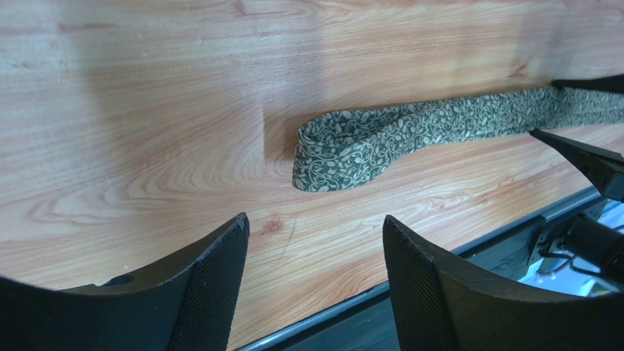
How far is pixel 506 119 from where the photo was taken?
0.293 metres

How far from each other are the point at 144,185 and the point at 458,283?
166mm

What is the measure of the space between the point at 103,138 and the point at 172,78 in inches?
1.79

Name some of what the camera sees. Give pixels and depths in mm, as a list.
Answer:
- table [132, 109]: 157 mm

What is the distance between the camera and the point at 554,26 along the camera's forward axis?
28.5cm

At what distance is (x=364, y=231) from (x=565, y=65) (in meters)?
0.270

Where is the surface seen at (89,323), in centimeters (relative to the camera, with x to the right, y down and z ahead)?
(-3.6, 2.3, 4.9)

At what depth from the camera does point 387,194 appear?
276 millimetres

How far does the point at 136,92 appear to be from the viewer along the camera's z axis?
0.506ft

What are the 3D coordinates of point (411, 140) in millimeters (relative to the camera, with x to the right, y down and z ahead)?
(69, -28, 229)

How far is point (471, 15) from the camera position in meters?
0.234

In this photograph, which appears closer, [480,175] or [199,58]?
[199,58]

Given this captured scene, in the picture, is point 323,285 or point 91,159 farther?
point 323,285

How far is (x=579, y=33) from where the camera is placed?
309mm

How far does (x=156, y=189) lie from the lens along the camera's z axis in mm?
179

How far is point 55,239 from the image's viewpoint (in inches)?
6.51

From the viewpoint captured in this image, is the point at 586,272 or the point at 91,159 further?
the point at 586,272

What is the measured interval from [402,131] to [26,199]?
215 mm
